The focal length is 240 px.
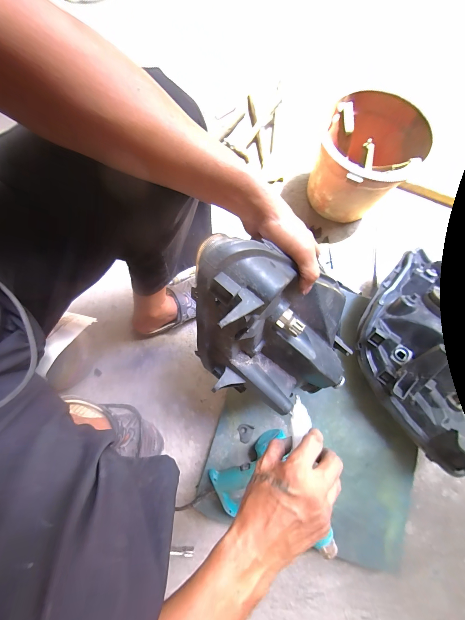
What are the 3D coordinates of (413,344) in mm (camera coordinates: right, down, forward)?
(377, 72, 498)

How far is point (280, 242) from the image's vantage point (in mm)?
272

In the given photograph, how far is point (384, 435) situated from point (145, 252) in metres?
0.64

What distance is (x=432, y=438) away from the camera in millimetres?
469

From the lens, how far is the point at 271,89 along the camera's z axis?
84.4 cm

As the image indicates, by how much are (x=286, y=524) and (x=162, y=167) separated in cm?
36.3

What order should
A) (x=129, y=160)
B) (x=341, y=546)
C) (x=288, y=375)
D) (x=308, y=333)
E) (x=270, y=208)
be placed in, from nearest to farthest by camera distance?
1. (x=129, y=160)
2. (x=270, y=208)
3. (x=308, y=333)
4. (x=288, y=375)
5. (x=341, y=546)

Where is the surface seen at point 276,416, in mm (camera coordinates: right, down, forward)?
(99, 239, 536)

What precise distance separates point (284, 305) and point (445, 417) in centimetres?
43.2

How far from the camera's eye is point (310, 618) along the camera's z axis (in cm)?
49.7

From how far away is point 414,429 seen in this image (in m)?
0.48

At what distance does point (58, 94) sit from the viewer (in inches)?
6.63

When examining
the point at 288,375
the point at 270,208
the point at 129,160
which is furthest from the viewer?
the point at 288,375

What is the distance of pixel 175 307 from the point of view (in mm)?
575

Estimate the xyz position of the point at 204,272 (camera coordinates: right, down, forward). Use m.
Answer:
(-0.029, -0.038, 0.243)

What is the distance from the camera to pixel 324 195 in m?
0.66

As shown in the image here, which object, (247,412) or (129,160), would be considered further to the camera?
(247,412)

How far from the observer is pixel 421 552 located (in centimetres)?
53.3

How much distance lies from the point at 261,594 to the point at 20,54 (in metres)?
0.46

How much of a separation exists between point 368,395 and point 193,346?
0.44 metres

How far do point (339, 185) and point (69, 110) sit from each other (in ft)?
1.95

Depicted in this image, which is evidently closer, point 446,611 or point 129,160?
point 129,160

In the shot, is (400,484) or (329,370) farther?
(400,484)
